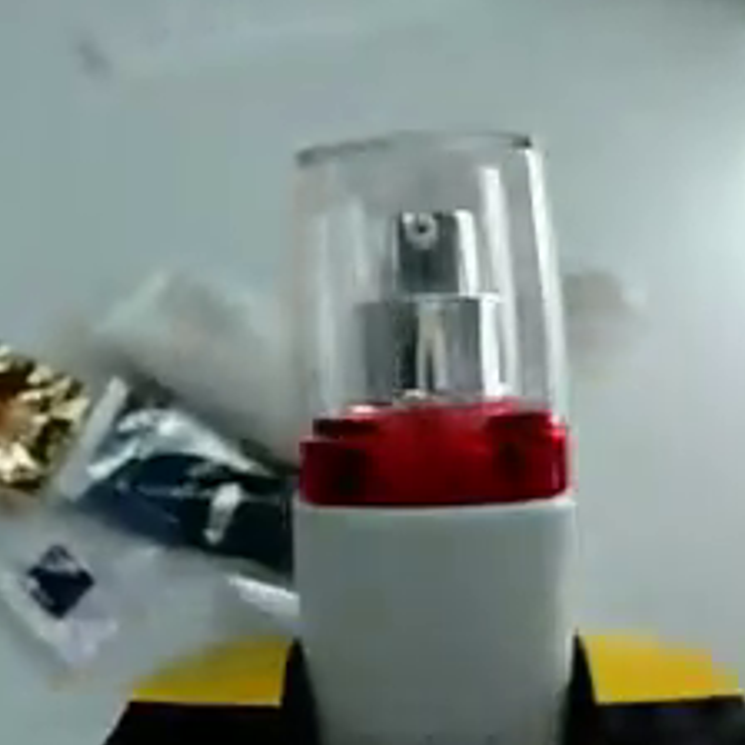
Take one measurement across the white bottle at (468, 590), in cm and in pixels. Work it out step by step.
True size ≈ 3.5 cm
Opposite edges: (300, 590), (567, 590)
Size in the image = 567 - 300 = 267 px
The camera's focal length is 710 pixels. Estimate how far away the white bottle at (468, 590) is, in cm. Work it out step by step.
Depth = focal length · true size / size in the image = 710 · 3.5 / 267 = 9.3 cm
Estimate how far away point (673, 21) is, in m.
0.650
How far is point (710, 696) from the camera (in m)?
0.077
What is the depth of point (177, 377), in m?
0.271
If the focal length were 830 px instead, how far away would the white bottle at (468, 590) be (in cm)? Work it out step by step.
Depth = focal length · true size / size in the image = 830 · 3.5 / 267 = 10.9 cm
